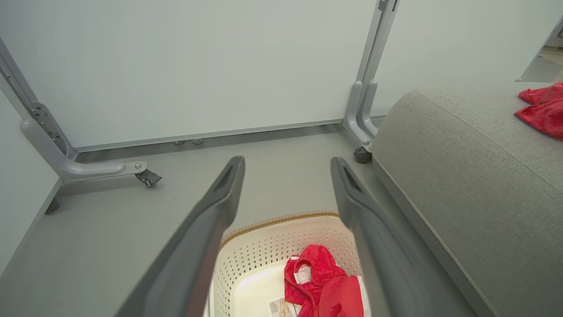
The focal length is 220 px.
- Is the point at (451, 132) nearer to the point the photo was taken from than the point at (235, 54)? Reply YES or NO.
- YES.
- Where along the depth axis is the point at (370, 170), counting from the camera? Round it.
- 76 cm.
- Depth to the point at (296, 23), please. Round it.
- 60 cm.
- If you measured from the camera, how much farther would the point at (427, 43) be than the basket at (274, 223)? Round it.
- 33 cm.
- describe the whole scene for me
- The gripper is open above a cream perforated basket that has red fabric inside. A grey upholstered piece of furniture is on the right with more red fabric on it. White panels on wheeled metal frames stand around the grey floor area.
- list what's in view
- Gripper fingers, a basket with red fabric in it, a grey upholstered seat with red fabric on top, white panels on wheeled metal legs, and a grey floor.
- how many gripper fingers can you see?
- There are two gripper fingers in view.
